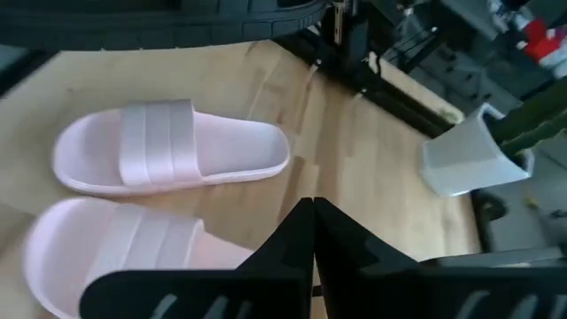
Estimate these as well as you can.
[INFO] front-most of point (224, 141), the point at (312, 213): The point at (312, 213)
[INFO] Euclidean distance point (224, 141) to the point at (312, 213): 27.8 centimetres
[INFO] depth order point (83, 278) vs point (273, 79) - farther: Point (273, 79)
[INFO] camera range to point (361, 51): 53.3 centimetres
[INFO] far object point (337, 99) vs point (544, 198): Point (544, 198)
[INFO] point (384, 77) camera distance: 66.3 centimetres
